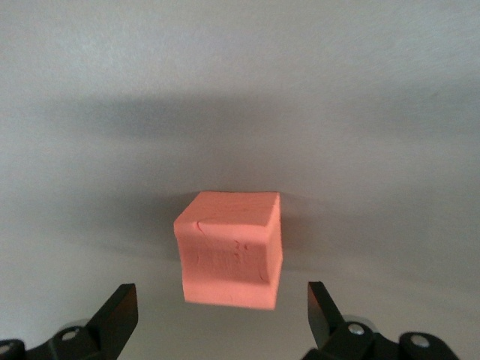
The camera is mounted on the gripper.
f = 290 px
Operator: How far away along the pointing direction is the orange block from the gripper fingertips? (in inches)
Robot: 0.3 inches
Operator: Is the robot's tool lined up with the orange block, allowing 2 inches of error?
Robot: yes
